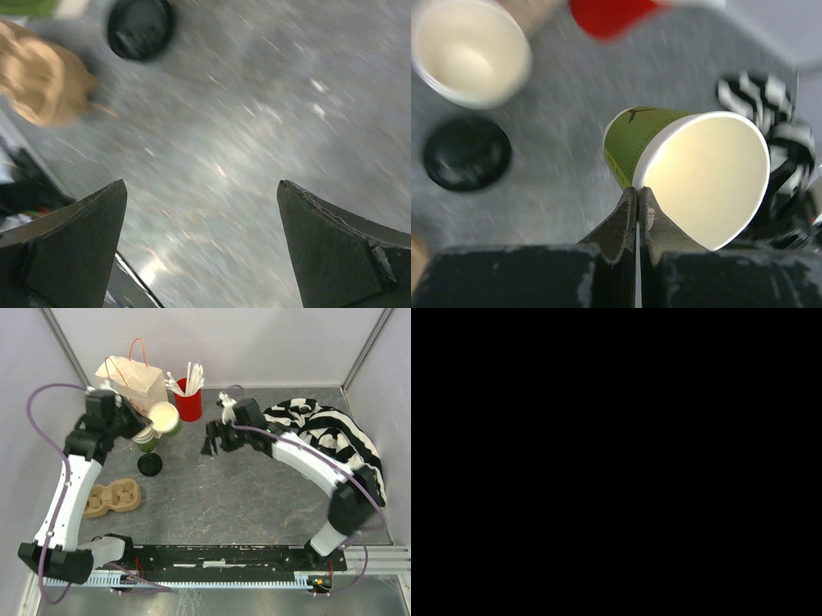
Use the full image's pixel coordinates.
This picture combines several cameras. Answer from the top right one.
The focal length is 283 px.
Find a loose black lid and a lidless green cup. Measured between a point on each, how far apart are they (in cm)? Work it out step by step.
Loose black lid: pixel (465, 153), depth ≈ 34.0 cm
Lidless green cup: pixel (635, 133), depth ≈ 16.9 cm
Gap across the image ≈ 21.1 cm
Depth gap = 34.0 − 16.9 = 17.1 cm
Distance = √(gap across the image² + depth gap²) = √(21.1² + 17.1²) = 27.2 cm
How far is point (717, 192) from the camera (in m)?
0.196
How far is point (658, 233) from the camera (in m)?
0.085
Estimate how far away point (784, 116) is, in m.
0.690
